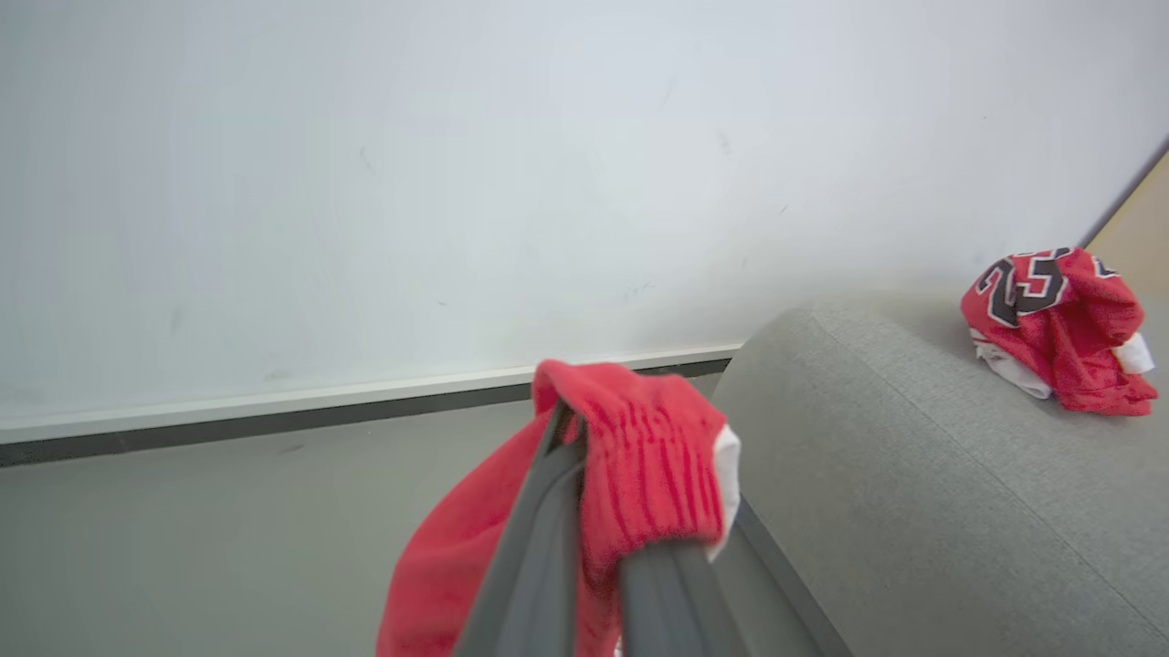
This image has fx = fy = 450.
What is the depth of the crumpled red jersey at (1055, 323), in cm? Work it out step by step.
Physical size ≈ 13.9 cm
Edges: (1045, 250), (1067, 410)
Size in pixels = √((1067 − 1045)² + (410 − 250)²) = 162 px
Distance from the camera = focal length × physical size ÷ size in pixels = 450 × 13.9 ÷ 162 = 38.6 cm
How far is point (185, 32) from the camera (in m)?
0.331
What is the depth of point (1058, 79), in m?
0.738
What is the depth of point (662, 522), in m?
0.068
